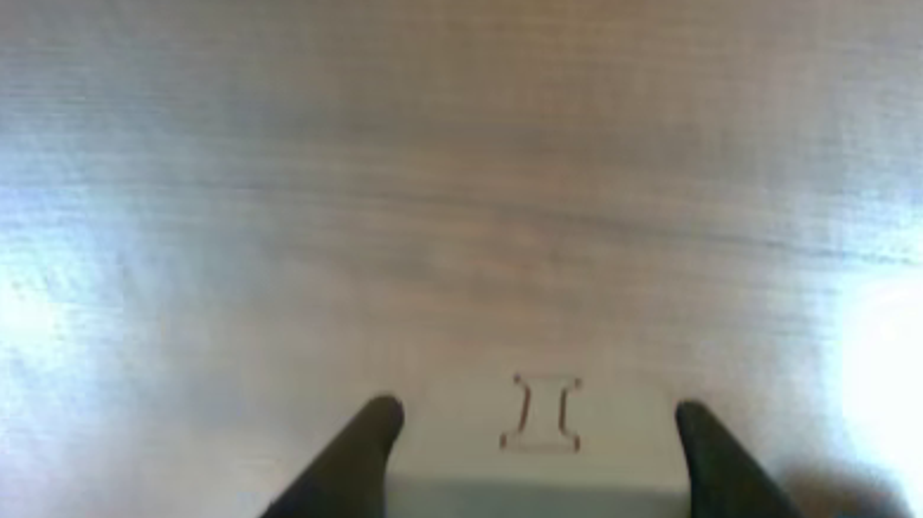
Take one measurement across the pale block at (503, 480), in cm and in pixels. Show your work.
Real size ~ 2.9 cm
Edges: (389, 480), (687, 480)
Apparent size = 687 - 389 = 298 px
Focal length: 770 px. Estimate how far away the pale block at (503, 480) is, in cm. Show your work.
Depth = focal length * real size / apparent size = 770 * 2.9 / 298 = 7.5 cm
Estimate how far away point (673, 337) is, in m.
0.192
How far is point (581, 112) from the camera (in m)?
0.173
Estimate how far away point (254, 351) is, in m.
0.204
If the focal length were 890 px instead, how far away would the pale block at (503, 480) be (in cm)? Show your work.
Depth = focal length * real size / apparent size = 890 * 2.9 / 298 = 8.7 cm
